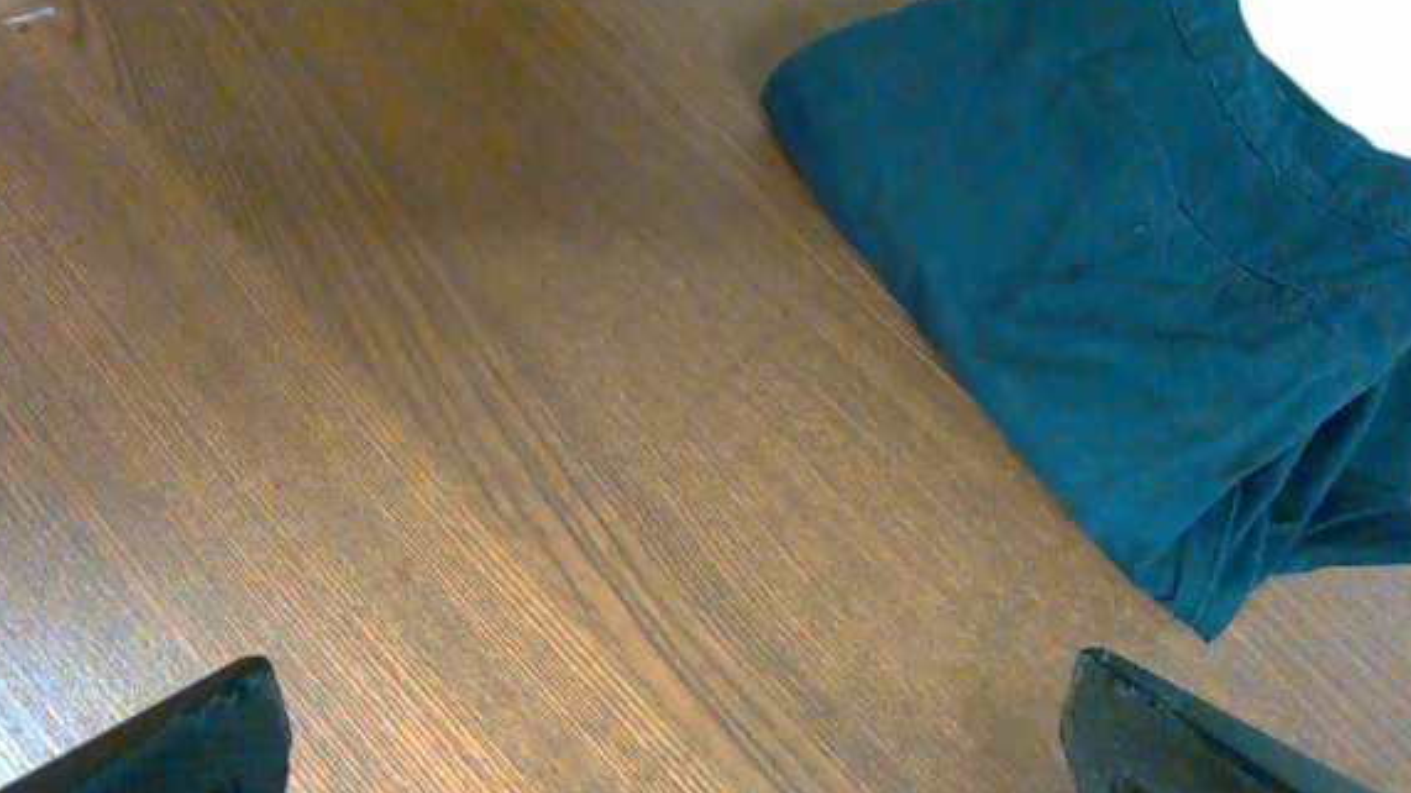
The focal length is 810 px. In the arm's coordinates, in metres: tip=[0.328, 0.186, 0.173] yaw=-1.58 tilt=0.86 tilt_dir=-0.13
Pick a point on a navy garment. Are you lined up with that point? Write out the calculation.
Navy garment: at (1170, 263)
Where the gripper would land if it went straight down: (603, 732)
Offset right in the picture ≈ 0.216 m
Offset up in the picture ≈ 0.176 m
Picture right, in the arm's axes = (cos(yaw), sin(yaw)) = (cos(-1.58), sin(-1.58)) = (-0.009, -1.000)
Picture up, in the arm's axes = (-sin(yaw), cos(yaw)) = (1.000, -0.009)
Move = offset right · picture right + offset up · picture up = 0.216 · (-0.009, -1.000) + 0.176 · (1.000, -0.009) = (0.174, -0.218) m
Target = tip + move = (0.328, 0.186) + (0.174, -0.218) = (0.502, -0.032) m
Length of the move = √(0.174² + (-0.218)²) = 0.279 m
Lined up (within 0.02 m)? 0.279 ≥ 0.02, so no
